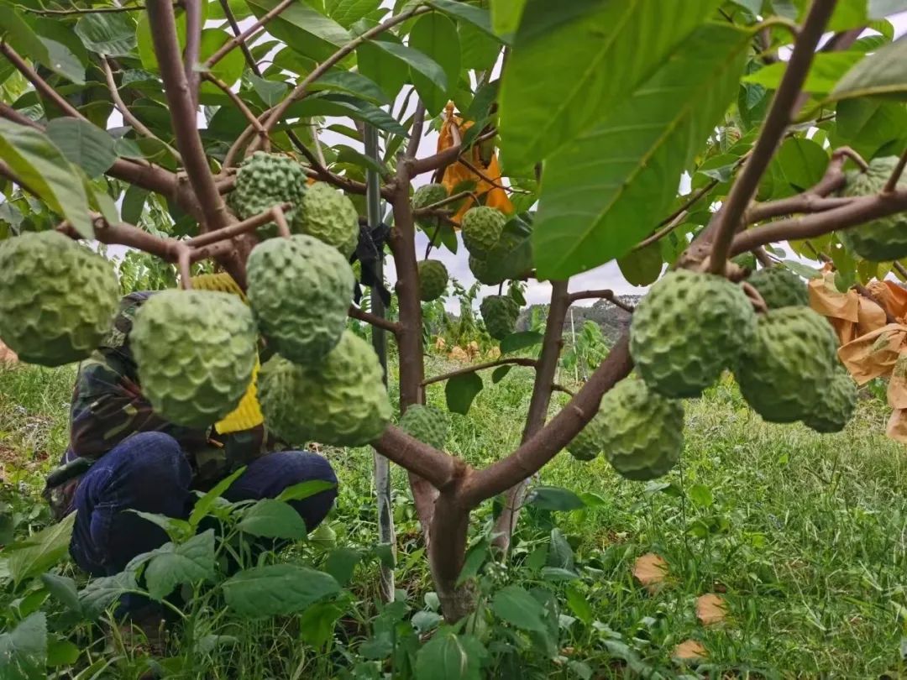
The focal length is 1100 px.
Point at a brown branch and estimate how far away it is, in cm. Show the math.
Pixel: (550, 432)
Opposite edges: (469, 507), (630, 358)
Apparent span = √((630 - 469)² + (507 - 358)²) = 219 px
Actual span ≈ 23.3 cm
Distance from the camera = focal length × actual span / apparent span = 1100 × 23.3 / 219 = 117.0 cm
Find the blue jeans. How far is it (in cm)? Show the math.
Pixel: (171, 496)
Opposite edges: (77, 514), (329, 467)
Apparent span = √((329 - 77)² + (514 - 467)²) = 256 px
Actual span ≈ 42.2 cm
Distance from the camera = focal length × actual span / apparent span = 1100 × 42.2 / 256 = 181.3 cm
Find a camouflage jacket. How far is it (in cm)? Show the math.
Pixel: (134, 414)
Opposite edges: (76, 386), (243, 464)
Apparent span = √((243 - 76)² + (464 - 386)²) = 184 px
Actual span ≈ 33.2 cm
Distance from the camera = focal length × actual span / apparent span = 1100 × 33.2 / 184 = 198.5 cm
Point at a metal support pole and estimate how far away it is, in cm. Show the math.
Pixel: (383, 358)
Opposite edges: (369, 125), (386, 600)
Apparent span = √((386 - 369)² + (600 - 125)²) = 475 px
Actual span ≈ 71.8 cm
Distance from the camera = focal length × actual span / apparent span = 1100 × 71.8 / 475 = 166.3 cm
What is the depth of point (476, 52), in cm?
143.2
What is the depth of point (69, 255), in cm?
94.5
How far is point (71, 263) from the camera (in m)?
0.946
